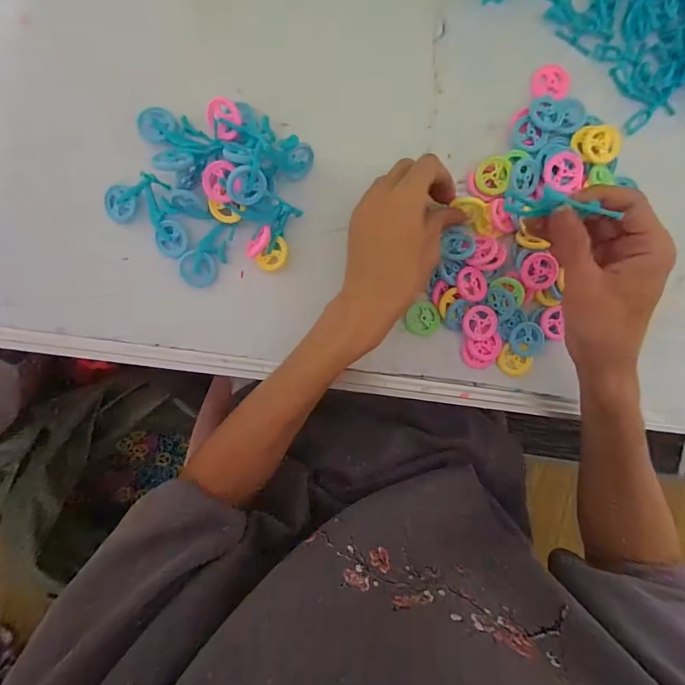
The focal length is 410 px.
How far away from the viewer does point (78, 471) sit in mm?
605

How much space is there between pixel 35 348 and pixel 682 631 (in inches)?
21.65

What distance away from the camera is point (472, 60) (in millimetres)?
340

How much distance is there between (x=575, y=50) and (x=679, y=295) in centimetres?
23.0

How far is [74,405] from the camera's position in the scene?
0.612 m

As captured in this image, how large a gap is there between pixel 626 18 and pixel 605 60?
0.033 meters

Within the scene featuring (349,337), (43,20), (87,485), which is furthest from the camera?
(87,485)

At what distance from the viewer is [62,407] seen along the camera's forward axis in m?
0.620

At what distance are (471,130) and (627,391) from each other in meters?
0.238

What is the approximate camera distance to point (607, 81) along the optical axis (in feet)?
1.126

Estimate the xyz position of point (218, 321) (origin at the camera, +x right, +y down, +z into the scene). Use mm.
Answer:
(-106, -18, 346)

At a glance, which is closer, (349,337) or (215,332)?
(349,337)

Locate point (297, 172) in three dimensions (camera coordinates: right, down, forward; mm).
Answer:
(-37, -139, 330)

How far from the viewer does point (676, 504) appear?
91.2cm

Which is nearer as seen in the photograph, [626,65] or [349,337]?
[349,337]

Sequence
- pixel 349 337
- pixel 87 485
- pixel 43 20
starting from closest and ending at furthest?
pixel 349 337 → pixel 43 20 → pixel 87 485

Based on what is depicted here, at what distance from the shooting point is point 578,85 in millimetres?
345

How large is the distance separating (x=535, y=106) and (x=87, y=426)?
0.684 metres

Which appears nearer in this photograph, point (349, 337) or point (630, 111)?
point (349, 337)

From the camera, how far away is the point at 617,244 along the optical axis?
0.259 metres

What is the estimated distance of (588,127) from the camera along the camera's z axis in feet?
1.091

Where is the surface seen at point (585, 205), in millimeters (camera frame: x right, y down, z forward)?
(145, -82, 242)

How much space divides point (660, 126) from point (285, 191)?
0.328m
